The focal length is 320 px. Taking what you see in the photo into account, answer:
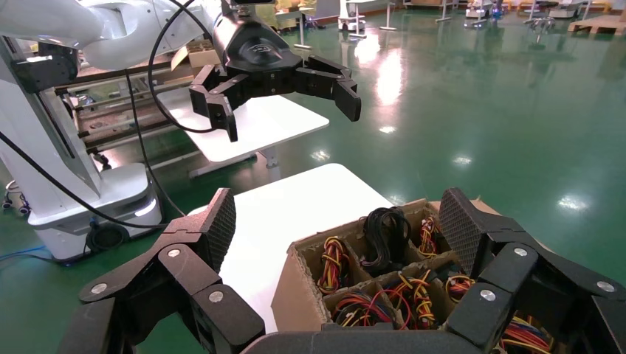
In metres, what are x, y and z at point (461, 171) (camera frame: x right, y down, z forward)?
(0.988, -0.061, 2.176)

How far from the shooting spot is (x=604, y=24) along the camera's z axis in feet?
15.922

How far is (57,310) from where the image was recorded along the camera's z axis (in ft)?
4.515

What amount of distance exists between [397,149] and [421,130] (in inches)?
15.51

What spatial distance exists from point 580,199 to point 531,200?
0.931 ft

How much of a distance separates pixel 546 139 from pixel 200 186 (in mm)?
2583

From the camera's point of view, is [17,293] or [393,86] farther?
[393,86]

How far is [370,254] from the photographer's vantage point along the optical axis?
1.580 feet

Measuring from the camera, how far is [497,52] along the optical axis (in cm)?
436.5

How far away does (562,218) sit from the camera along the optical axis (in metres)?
1.759

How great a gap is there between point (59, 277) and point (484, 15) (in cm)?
712.3

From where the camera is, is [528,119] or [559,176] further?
[528,119]

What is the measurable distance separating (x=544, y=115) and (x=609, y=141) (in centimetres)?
52.9

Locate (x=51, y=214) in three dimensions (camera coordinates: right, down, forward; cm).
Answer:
(-113.8, 14.9, 137.4)

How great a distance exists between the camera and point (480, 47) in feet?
15.196

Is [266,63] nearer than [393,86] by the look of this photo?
Yes

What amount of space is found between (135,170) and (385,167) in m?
1.559

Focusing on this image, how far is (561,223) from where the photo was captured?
1731 mm

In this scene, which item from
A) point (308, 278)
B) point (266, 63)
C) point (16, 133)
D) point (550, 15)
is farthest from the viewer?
point (550, 15)

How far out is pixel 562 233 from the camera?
167.0cm

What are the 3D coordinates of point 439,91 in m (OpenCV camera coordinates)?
(1.310, -0.943, 3.380)

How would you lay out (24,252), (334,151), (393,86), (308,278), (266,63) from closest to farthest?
1. (266,63)
2. (308,278)
3. (24,252)
4. (334,151)
5. (393,86)

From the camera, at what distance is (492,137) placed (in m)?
2.542
